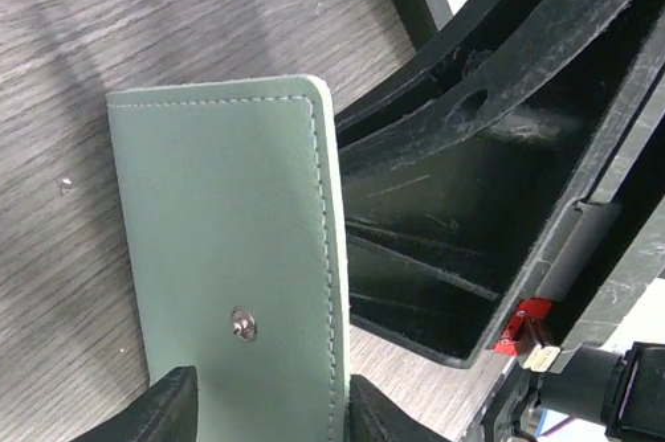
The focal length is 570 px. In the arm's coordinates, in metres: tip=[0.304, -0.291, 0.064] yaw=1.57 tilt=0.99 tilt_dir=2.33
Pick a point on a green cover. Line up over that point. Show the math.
Green cover: at (227, 150)
Where the gripper would land: (163, 343)
Error right in the image ~ -0.016 m (measured parallel to the ground, though from here the point appears right of the landing spot)
Error up in the image ~ 0.057 m
Image right, in the arm's axes = (cos(yaw), sin(yaw)) = (cos(1.57), sin(1.57)) = (0.001, 1.000)
Image up, in the arm's axes = (-sin(yaw), cos(yaw)) = (-1.000, 0.001)
Move = error right * image right + error up * image up = -0.016 * (0.001, 1.000) + 0.057 * (-1.000, 0.001) = (-0.057, -0.016) m
Target = tip + move = (0.304, -0.291) + (-0.057, -0.016) = (0.247, -0.307) m
Length of the move = sqrt((-0.057)**2 + (-0.016)**2) = 0.059 m
Lined up already (within 0.02 m)? 0.059 >= 0.02, so no
